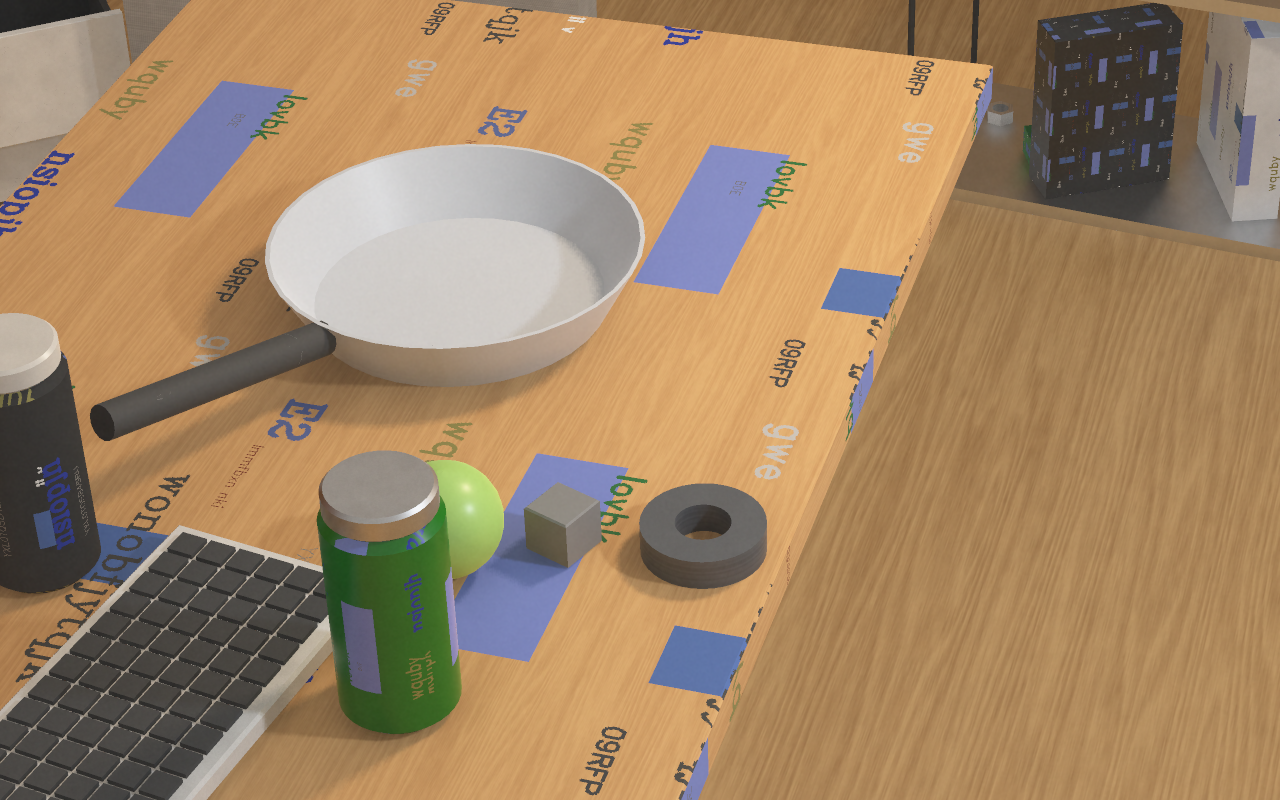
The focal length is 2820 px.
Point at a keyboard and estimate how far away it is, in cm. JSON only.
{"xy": [168, 676], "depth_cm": 149.3}
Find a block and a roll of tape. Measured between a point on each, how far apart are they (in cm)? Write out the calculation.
Block: at (562, 524), depth ≈ 156.7 cm
Roll of tape: at (703, 555), depth ≈ 155.9 cm
Difference across the image ≈ 8.0 cm
Depth difference = 156.7 - 155.9 = 0.8 cm
Distance = √(difference across the image² + depth difference²) = √(8.0² + 0.8²) = 8.0 cm
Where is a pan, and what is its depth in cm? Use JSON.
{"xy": [427, 275], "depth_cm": 182.6}
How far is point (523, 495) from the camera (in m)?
1.64
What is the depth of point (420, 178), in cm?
187.6
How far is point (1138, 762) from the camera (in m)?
2.69
